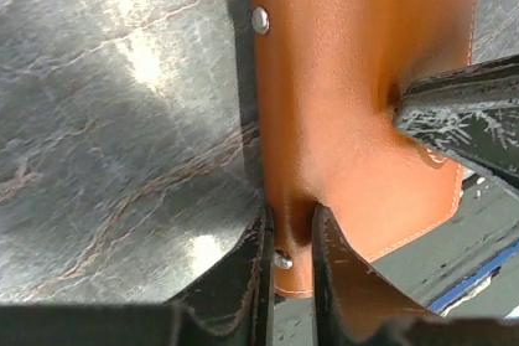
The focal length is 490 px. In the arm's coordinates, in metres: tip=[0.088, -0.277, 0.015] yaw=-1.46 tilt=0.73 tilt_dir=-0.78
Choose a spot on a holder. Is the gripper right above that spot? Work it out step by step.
Holder: pixel (362, 83)
Where the gripper would land: (278, 210)
Error right in the image ~ 0.018 m
Error up in the image ~ 0.042 m
Image right, in the arm's axes = (cos(yaw), sin(yaw)) = (cos(-1.46), sin(-1.46)) = (0.111, -0.994)
Image up, in the arm's axes = (-sin(yaw), cos(yaw)) = (0.994, 0.111)
Move = error right * image right + error up * image up = 0.018 * (0.111, -0.994) + 0.042 * (0.994, 0.111) = (0.044, -0.013) m
New position = tip + move = (0.088, -0.277) + (0.044, -0.013) = (0.132, -0.290) m
Distance to move = sqrt(0.044**2 + (-0.013)**2) = 0.046 m
Lined up (within 0.02 m)? 0.046 >= 0.02, so no
